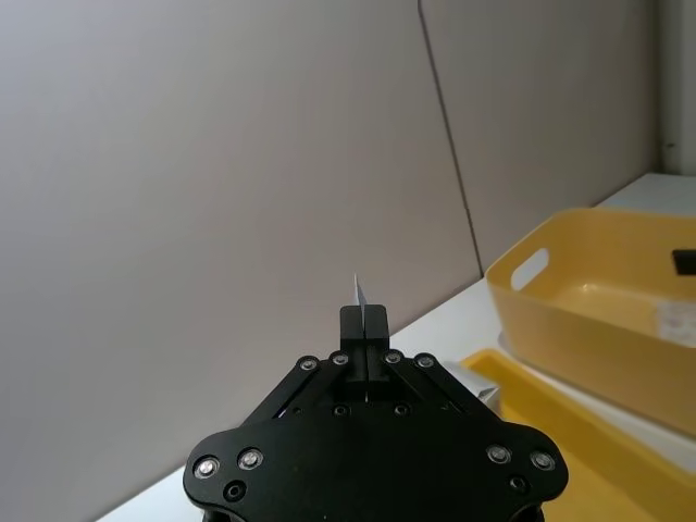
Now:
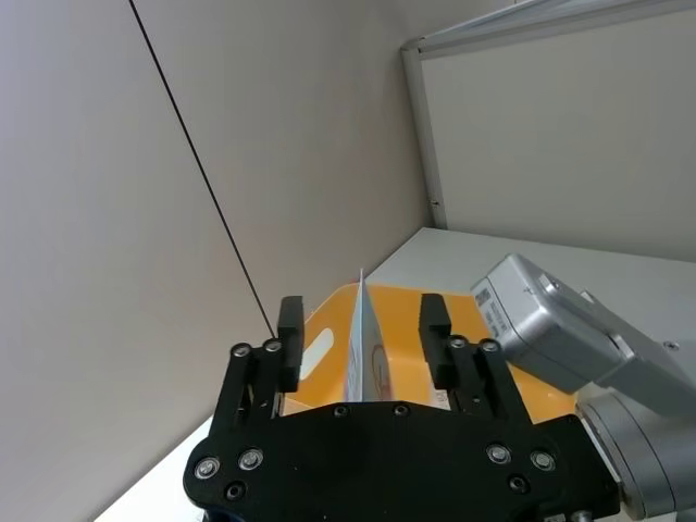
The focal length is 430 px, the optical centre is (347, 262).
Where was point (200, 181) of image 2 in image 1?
[438, 100]
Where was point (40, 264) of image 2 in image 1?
[318, 159]
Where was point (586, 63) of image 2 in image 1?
out of view
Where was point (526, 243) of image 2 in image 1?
out of view
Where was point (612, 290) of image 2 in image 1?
out of view
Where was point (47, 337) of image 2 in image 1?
[315, 220]
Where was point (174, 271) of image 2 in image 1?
[407, 181]
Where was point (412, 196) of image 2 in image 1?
[640, 136]
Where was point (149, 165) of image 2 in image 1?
[401, 83]
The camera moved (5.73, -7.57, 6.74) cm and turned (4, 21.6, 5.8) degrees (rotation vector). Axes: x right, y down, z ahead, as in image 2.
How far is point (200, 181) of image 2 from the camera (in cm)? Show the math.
Match in image 1: (438, 100)
Lens distortion: small
Without the rotation = (438, 100) rotated by (-4, -21.6, -5.8) degrees = (259, 134)
Parallax in x = 259 - 200 = 59 px
Pixels from centre = 259 - 347 = -88 px
Depth = (focal length · move right - pixels from centre · move ahead) / parallax = (430 · 5.73 - (-88) · 6.74) / 59 = (2463.9 - (-593.12)) / 59 = 3057.02 / 59 = 51.8 cm
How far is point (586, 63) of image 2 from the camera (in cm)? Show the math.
Match in image 1: out of view, so can't triangulate
Estimated depth ≈ 57.6 cm
